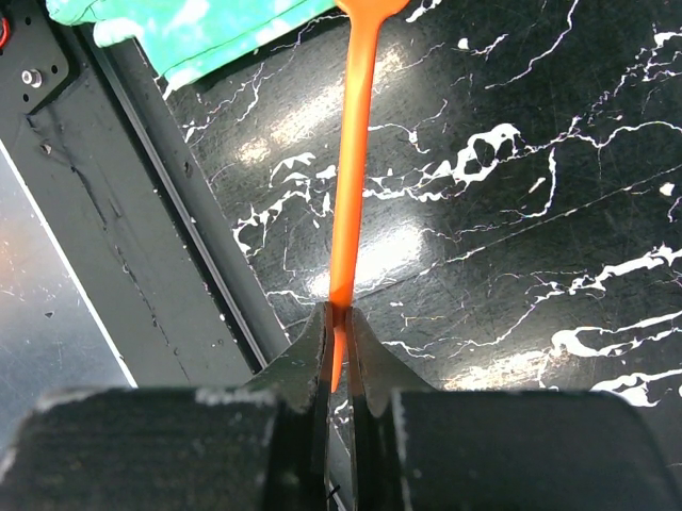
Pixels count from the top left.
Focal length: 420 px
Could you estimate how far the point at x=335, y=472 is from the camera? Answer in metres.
0.084 m
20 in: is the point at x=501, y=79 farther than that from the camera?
No
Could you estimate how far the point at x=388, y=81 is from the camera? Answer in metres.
0.254 m
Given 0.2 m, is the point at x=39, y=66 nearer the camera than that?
No
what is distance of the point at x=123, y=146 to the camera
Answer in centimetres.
32.2 cm
